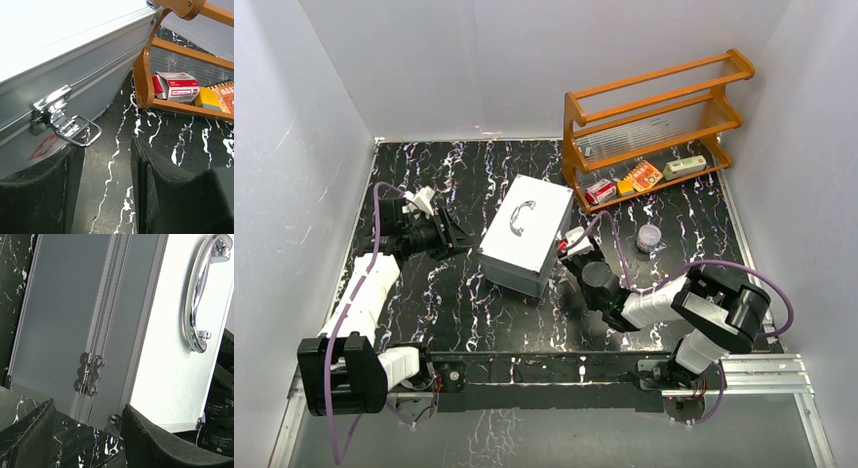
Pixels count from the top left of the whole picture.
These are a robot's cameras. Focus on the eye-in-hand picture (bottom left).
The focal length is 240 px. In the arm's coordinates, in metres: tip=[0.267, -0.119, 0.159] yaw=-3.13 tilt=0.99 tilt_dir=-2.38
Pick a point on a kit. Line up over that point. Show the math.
Kit: pixel (64, 319)
Where the gripper would land: (83, 406)
Error right in the image ≈ 0.020 m (measured in the arm's xy plane; from this camera angle, the point appears left of the landing spot)
Error up in the image ≈ 0.052 m
Image right, in the arm's axes = (cos(yaw), sin(yaw)) = (cos(-3.13), sin(-3.13)) = (-1.000, -0.012)
Image up, in the arm's axes = (-sin(yaw), cos(yaw)) = (0.012, -1.000)
Move = error right × image right + error up × image up = 0.020 × (-1.000, -0.012) + 0.052 × (0.012, -1.000) = (-0.019, -0.052) m
Target = tip + move = (0.267, -0.119) + (-0.019, -0.052) = (0.248, -0.171) m
Distance to move = √((-0.019)² + (-0.052)²) = 0.055 m
Already lined up (within 0.02 m)? 0.055 ≥ 0.02, so no
